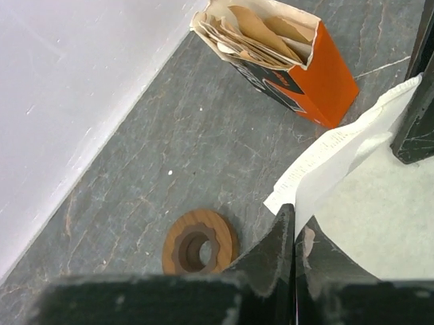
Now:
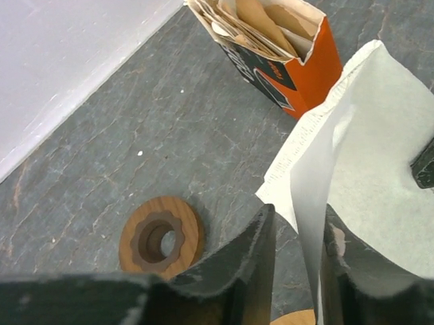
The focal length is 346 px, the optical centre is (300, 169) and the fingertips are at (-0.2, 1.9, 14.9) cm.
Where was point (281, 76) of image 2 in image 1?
[287, 83]
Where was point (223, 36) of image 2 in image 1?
[229, 53]
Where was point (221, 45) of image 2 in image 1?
[229, 62]
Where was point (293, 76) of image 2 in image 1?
[298, 81]
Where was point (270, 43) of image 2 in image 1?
[273, 53]
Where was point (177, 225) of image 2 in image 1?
[211, 235]
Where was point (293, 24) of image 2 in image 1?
[292, 32]
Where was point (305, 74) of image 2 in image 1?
[309, 77]
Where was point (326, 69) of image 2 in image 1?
[329, 69]
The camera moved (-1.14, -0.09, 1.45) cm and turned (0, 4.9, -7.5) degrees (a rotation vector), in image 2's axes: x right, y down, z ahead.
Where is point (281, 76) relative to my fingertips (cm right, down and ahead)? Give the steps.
Same point in image 1: (287, 83)
Lens distortion: small
Without the rotation = (287, 83) rotated by (0, -4.9, 7.5) degrees = (269, 80)
Shift in x = 269 - 281 = -12 px
Pixels from centre = 269 - 300 = -31 px
Depth = (focal length × move right - pixels from centre × move ahead) / shift = (346 × (-1.14) - (-31) × 1.45) / (-12) = (-394.44 - (-44.95)) / (-12) = -349.49 / (-12) = 29.1 cm
Right of the camera = (x - centre x) × depth / focal length = (281 - 300) × 29.1 / 346 = -1.6 cm
Down from the camera = (y - centre y) × depth / focal length = (76 - 169) × 29.1 / 346 = -7.8 cm
From the fingertips = (right, down, depth) - fingertips = (-1.6, -7.8, 29.1) - (-0.2, 1.9, 14.9) = (-1.4, -9.7, 14.2) cm
Would the fingertips close on that exact spot? no
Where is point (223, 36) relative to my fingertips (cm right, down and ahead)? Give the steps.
Same point in image 1: (229, 53)
Lens distortion: small
Without the rotation = (229, 53) rotated by (0, -4.9, 7.5) degrees = (214, 40)
Shift in x = 214 - 223 = -9 px, too small to triangulate
Depth by eye ≈ 29.1 cm
Right of the camera = (x - centre x) × depth / focal length = (223 - 300) × 29.1 / 346 = -6.5 cm
Down from the camera = (y - centre y) × depth / focal length = (36 - 169) × 29.1 / 346 = -11.2 cm
From the fingertips = (right, down, depth) - fingertips = (-6.5, -11.2, 29.1) - (-0.2, 1.9, 14.9) = (-6.3, -13.1, 14.2) cm
Would the fingertips close on that exact spot? no
